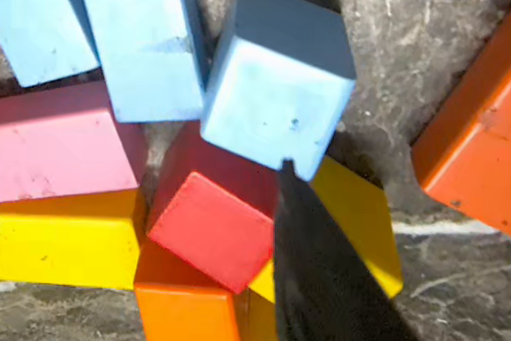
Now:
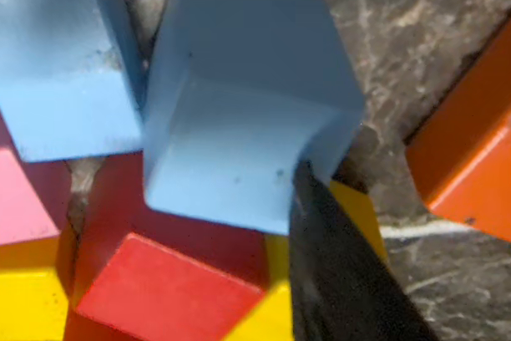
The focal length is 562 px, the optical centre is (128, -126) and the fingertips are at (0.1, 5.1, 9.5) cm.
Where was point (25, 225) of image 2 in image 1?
[111, 177]
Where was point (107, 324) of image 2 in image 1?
[170, 250]
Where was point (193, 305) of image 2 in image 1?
[236, 239]
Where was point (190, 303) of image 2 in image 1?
[234, 237]
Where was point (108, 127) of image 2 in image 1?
[180, 99]
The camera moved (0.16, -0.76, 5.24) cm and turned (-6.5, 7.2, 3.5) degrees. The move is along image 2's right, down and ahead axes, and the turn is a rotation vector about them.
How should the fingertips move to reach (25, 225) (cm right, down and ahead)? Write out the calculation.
Same point in image 1: (111, 177)
Lens distortion: small
With the camera's turn undone = (111, 177) rotated by (6.5, -7.2, -3.5) degrees = (58, 104)
Parallax in y = 104 - 225 = -121 px
Pixels from centre = 104 - (-126) = 230 px
Depth = (focal length · move down - pixels from centre · move ahead) / parallax = (562 · (-0.76) - 230 · 5.24) / (-121) = (-427.12 - 1205.2) / (-121) = -1632.32 / (-121) = 13.5 cm
Right of the camera ≈ -2.5 cm
Down from the camera ≈ 7.8 cm
From the fingertips = (right, down, depth) - fingertips = (-2.5, 7.8, 13.5) - (0.1, 5.1, 9.5) = (-2.6, 2.7, 4.0) cm
Between the fingers? no
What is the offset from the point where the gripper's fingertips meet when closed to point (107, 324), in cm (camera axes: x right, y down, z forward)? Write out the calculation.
Same point in image 1: (170, 250)
Lens distortion: small
With the camera's turn undone = (170, 250) rotated by (6.5, -7.2, -3.5) degrees = (118, 162)
Parallax in y = 162 - 324 = -162 px
Pixels from centre = 162 - (-126) = 288 px
Depth = (focal length · move down - pixels from centre · move ahead) / parallax = (562 · (-0.76) - 288 · 5.24) / (-162) = (-427.12 - 1509.12) / (-162) = -1936.24 / (-162) = 12.0 cm
Right of the camera ≈ -0.4 cm
Down from the camera ≈ 9.0 cm
From the fingertips = (right, down, depth) - fingertips = (-0.4, 9.0, 12.0) - (0.1, 5.1, 9.5) = (-0.5, 3.9, 2.5) cm
Between the fingers? no
